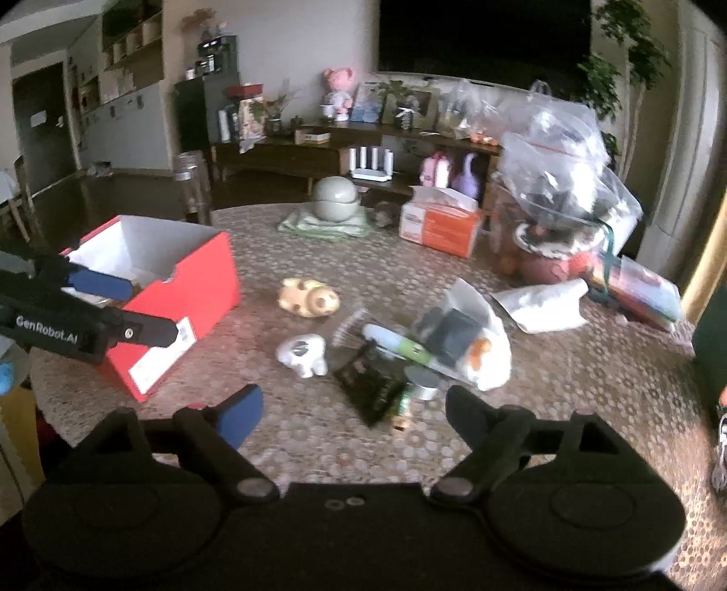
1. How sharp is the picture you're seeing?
The picture is rather soft and grainy, so fine details on the small objects are hard to make out.
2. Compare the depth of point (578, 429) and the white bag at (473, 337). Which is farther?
The white bag at (473, 337) lies farther out.
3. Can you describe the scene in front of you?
I see a table with a patterned covering in a home, holding an open box, small animal-shaped toys, packets and plastic bags. Behind it is a low wooden cabinet with ornaments and a white router, below a large dark screen on the wall. My gripper is at the bottom, and another gripper reaches in from the left.
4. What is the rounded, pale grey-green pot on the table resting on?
It is resting on a folded, light green cloth.
